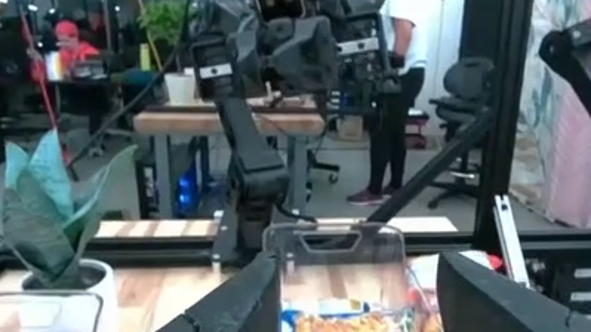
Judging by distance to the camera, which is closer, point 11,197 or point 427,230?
point 11,197

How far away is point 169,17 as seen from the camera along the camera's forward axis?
6.899ft

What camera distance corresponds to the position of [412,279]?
0.592 metres

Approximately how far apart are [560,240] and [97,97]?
3.725m

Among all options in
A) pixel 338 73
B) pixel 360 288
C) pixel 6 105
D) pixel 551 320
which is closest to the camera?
pixel 551 320

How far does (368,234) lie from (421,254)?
128 millimetres

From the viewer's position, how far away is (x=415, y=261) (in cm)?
67.1

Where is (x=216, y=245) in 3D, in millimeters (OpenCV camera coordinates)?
(-117, 120, 723)

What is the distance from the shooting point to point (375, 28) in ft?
1.664

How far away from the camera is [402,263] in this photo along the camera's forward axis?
639mm

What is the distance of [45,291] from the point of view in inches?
19.19

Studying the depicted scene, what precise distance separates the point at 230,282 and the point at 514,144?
700 millimetres

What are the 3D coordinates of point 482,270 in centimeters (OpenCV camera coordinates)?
(3.7, 2.1, 9.2)

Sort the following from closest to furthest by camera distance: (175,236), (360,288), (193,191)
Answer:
(360,288), (175,236), (193,191)

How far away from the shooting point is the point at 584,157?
9.978 feet

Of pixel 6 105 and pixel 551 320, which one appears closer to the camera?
pixel 551 320

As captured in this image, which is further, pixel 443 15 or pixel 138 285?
pixel 443 15

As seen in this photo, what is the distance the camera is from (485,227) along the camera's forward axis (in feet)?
2.378

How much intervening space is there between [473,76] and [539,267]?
9.517ft

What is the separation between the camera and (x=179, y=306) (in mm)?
614

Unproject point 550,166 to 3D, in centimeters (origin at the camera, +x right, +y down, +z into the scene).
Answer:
(182.4, 0.5, 334.4)

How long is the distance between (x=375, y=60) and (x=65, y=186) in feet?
1.186

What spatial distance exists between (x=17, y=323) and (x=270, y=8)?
1.386 feet
